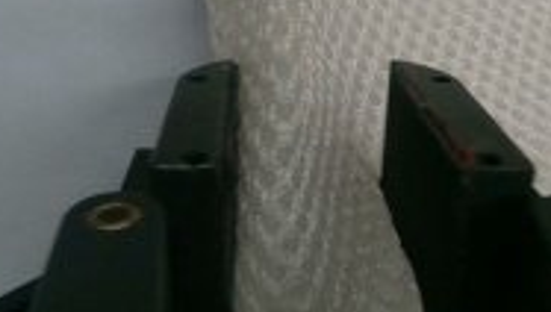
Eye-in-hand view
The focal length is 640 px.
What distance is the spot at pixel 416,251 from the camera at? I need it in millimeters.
That's 89 mm.

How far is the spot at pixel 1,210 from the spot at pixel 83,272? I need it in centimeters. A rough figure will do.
Estimated: 6 cm.

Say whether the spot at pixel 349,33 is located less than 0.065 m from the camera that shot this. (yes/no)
No.

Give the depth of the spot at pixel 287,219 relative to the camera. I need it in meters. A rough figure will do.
The spot at pixel 287,219 sits about 0.09 m away.

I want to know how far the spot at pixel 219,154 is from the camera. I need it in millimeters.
Looks like 75 mm.

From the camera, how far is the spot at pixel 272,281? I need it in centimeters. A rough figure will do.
I'd say 9 cm.

